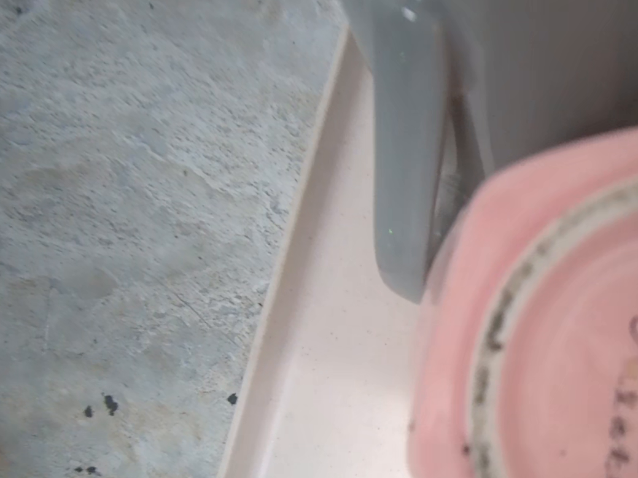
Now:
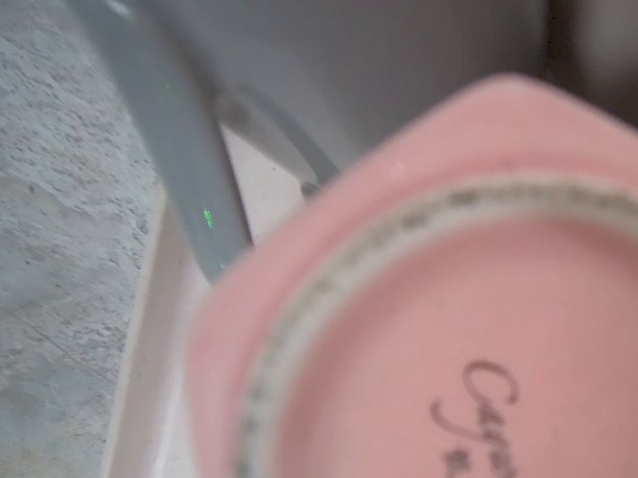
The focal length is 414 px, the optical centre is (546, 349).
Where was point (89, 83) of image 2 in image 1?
[242, 82]
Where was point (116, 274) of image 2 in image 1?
[250, 248]
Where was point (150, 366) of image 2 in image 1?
[274, 331]
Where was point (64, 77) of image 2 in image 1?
[221, 77]
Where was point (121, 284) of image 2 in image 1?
[254, 257]
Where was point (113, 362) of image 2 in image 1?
[241, 327]
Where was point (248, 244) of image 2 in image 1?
[428, 201]
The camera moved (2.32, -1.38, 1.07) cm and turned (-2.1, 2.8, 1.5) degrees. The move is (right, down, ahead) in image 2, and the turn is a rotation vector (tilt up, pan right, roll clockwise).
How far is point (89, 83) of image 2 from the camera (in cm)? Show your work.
In image 1: (242, 82)
Lens distortion: small, but non-square pixels can throw off triangulation
Depth by eye ~ 12.8 cm
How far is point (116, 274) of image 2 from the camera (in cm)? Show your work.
In image 1: (250, 248)
Lens distortion: small
Corrected for the turn = (250, 248) rotated by (2.1, -2.8, -1.5) degrees = (212, 236)
Disparity in x = 212 - 116 = 96 px
Pixels from centre = 212 - 546 = -334 px
Depth = (focal length * move right - pixels from centre * move ahead) / disparity = (414 * 2.32 - (-334) * 1.07) / 96 = (960.48 - (-357.38)) / 96 = 1317.86 / 96 = 13.7 cm
